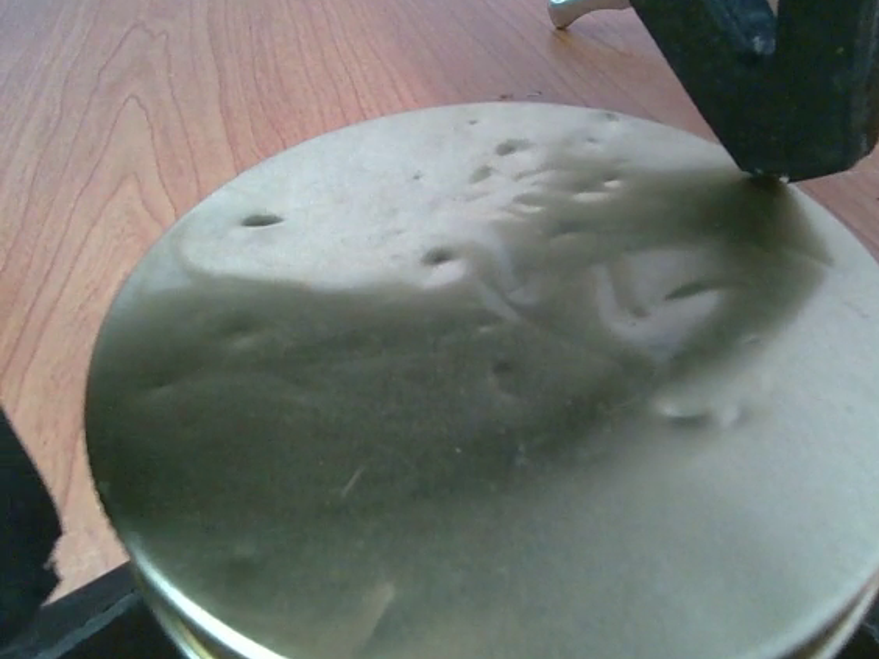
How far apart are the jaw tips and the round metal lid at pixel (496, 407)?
around 2.0 in

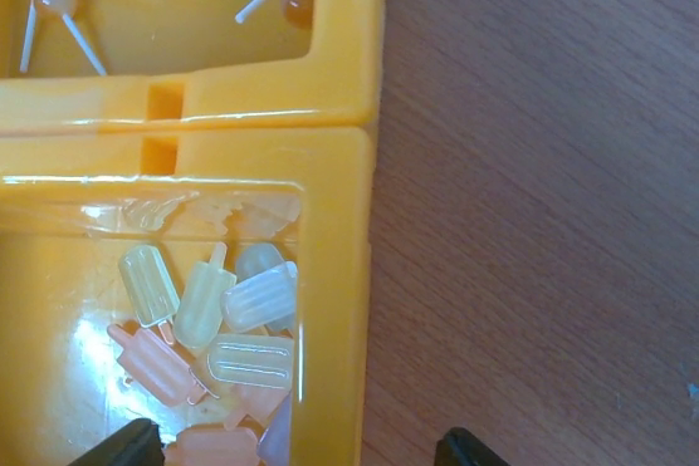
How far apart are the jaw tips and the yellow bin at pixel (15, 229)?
around 5.7 in

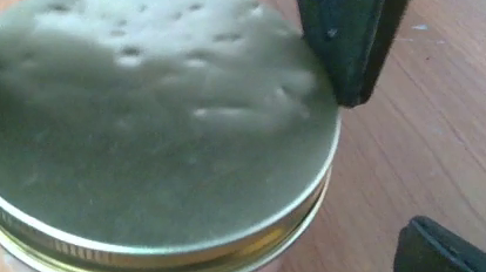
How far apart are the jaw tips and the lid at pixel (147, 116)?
around 1.1 in

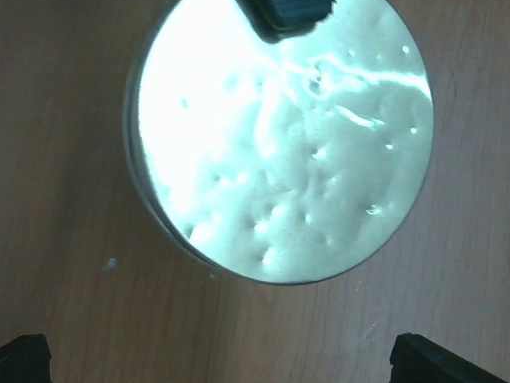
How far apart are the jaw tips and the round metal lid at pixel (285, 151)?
around 2.1 in

